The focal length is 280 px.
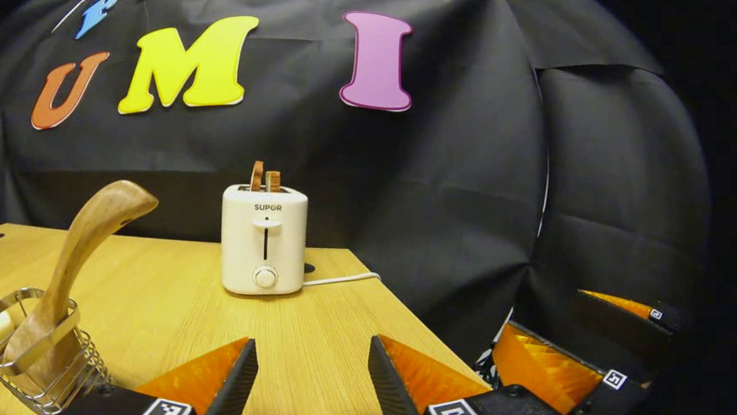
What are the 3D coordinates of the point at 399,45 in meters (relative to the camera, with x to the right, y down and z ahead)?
(0.088, -0.409, 0.495)

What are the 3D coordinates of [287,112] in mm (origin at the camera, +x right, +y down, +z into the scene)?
(-151, -216, 480)

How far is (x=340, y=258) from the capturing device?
0.529 meters

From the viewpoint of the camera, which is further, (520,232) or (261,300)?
(520,232)

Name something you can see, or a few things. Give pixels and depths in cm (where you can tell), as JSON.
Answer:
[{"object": "white toaster", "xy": [264, 239], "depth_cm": 32.7}, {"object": "wooden spoon", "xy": [74, 254]}, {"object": "wire chopstick holder", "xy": [40, 364]}]

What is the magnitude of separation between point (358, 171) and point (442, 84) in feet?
0.946

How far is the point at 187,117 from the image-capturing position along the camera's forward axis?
43.5 centimetres

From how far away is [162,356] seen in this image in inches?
6.47

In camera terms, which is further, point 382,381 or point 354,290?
point 354,290

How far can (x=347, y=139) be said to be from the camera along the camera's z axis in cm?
51.7

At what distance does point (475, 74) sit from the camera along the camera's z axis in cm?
50.7

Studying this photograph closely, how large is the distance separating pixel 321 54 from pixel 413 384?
603mm

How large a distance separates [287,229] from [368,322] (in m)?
0.180

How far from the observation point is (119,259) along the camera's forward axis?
0.333 metres

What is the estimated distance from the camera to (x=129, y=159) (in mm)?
412

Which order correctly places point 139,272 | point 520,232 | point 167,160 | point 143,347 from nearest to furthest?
point 143,347 → point 139,272 → point 167,160 → point 520,232

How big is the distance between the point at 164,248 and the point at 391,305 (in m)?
0.474

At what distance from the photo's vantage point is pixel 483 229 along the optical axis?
21.26 inches
